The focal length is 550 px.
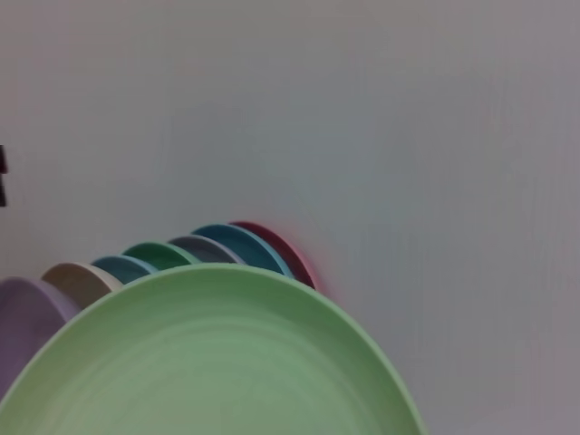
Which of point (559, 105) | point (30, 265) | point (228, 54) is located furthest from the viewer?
point (30, 265)

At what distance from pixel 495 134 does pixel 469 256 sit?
9.0 cm

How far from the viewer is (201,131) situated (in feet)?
1.722

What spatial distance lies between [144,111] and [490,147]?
342 millimetres

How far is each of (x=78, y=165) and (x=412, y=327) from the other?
0.414 m

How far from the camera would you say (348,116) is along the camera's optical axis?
17.29 inches

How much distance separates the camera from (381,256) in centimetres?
44.5

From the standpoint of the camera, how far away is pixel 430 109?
40.3 cm

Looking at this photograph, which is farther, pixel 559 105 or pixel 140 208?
pixel 140 208

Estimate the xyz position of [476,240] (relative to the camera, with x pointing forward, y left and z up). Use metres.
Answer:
(0.401, -0.131, -0.016)

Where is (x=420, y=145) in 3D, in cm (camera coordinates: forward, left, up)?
(41.1, -9.3, 5.5)

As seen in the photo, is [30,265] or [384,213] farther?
[30,265]

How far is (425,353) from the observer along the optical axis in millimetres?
437

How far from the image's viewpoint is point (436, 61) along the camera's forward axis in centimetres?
39.4

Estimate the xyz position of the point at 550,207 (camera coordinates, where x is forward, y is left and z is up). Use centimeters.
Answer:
(37.1, -17.0, 0.7)

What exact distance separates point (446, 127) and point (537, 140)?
0.062m

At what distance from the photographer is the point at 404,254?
43.3 cm

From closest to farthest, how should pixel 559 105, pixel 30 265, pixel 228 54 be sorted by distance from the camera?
pixel 559 105 → pixel 228 54 → pixel 30 265

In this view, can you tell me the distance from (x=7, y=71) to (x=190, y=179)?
302mm

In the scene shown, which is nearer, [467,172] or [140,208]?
[467,172]

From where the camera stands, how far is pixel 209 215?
53.9 centimetres

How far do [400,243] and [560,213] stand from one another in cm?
11.6

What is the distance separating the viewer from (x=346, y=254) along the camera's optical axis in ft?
1.516
